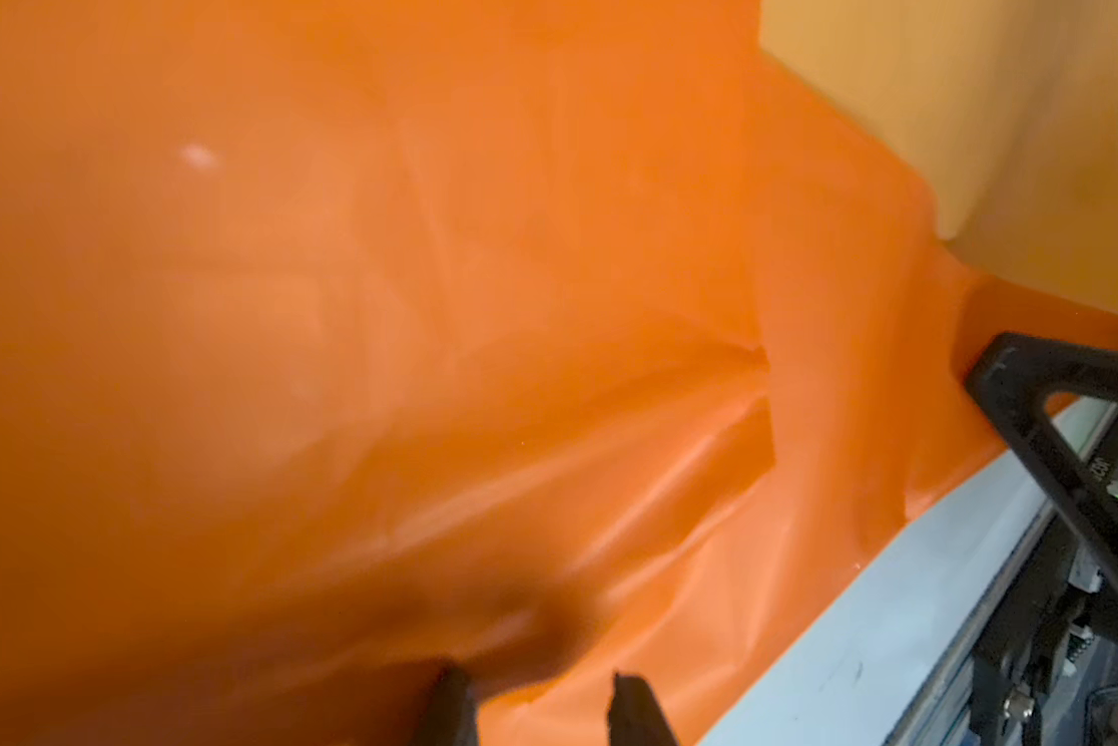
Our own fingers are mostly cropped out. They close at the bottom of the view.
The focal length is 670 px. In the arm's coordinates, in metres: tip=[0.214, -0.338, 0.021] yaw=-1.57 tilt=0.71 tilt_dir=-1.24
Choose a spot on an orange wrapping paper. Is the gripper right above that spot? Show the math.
Orange wrapping paper: at (276, 52)
Where the gripper would land: (510, 695)
Gap right in the image ≈ -0.029 m
Gap up in the image ≈ 0.080 m
Image right, in the arm's axes = (cos(yaw), sin(yaw)) = (cos(-1.57), sin(-1.57)) = (0.001, -1.000)
Image up, in the arm's axes = (-sin(yaw), cos(yaw)) = (1.000, 0.001)
Move = gap right × image right + gap up × image up = -0.029 × (0.001, -1.000) + 0.080 × (1.000, 0.001) = (0.080, 0.029) m
New position = tip + move = (0.214, -0.338) + (0.080, 0.029) = (0.294, -0.309) m
Length of the move = √(0.080² + 0.029²) = 0.085 m
Lined up (within 0.02 m)? 0.085 ≥ 0.02, so no
